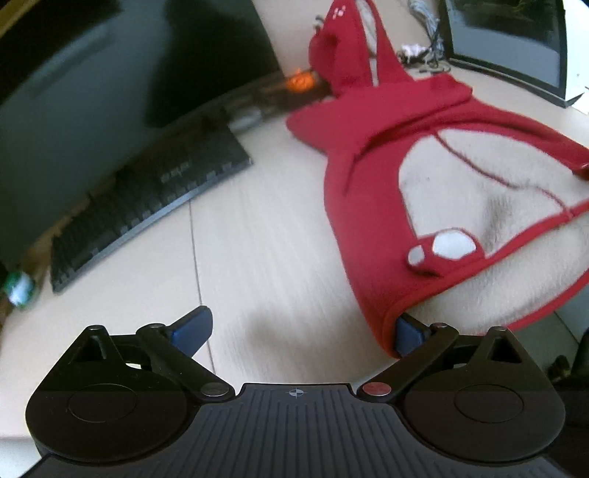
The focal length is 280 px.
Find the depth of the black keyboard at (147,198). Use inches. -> Roughly 15.6 inches.
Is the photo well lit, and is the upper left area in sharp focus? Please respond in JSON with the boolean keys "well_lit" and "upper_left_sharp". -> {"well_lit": true, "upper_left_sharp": false}
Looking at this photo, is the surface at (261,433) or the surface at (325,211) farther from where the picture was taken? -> The surface at (325,211).
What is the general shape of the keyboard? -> The keyboard is a long, narrow rectangle.
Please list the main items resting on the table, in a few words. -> Red garment, black keyboard, dark screens
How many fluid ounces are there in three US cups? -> There are 24 US fluid ounces in three US cups.
